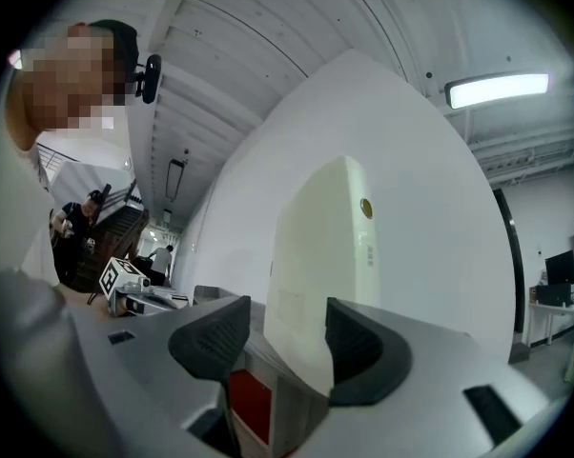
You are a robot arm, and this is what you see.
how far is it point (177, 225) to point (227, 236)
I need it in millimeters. 5241 millimeters
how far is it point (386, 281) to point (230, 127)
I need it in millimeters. 1969 millimeters
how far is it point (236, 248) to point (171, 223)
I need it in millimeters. 5544 millimeters
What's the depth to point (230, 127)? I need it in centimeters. 143.1 centimeters
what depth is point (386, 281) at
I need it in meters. 0.219 meters
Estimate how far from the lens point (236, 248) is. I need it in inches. 27.0 inches
